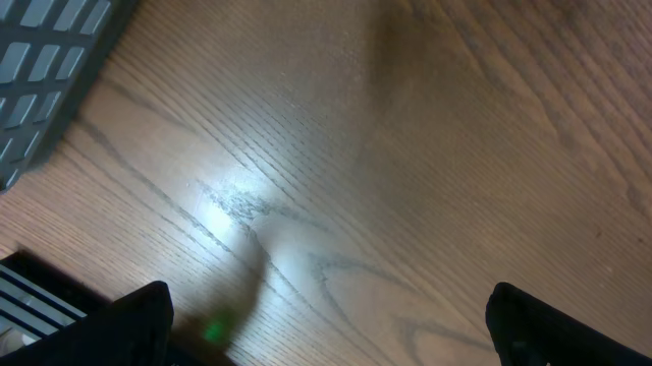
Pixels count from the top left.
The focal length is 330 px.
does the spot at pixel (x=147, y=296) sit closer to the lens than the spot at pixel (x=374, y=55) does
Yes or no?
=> yes
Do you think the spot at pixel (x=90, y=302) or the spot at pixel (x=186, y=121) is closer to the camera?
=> the spot at pixel (x=186, y=121)
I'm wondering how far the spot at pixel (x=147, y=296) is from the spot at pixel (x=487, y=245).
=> 295 mm
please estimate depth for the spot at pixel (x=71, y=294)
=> 321 mm
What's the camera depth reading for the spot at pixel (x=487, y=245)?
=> 305 mm
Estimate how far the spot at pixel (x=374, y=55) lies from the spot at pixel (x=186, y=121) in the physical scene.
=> 165 mm
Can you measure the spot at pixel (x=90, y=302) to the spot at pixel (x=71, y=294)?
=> 18 mm
